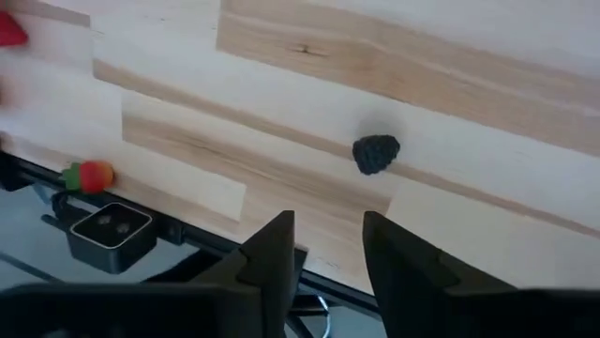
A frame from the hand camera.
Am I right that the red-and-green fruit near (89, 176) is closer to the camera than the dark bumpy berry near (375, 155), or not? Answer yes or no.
No.
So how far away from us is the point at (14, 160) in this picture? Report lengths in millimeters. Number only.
290
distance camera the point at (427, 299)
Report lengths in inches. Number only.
2.4
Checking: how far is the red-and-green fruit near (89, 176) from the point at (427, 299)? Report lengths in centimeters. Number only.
27.3
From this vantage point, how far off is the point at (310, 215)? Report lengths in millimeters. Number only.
222
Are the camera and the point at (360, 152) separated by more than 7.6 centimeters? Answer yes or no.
Yes.
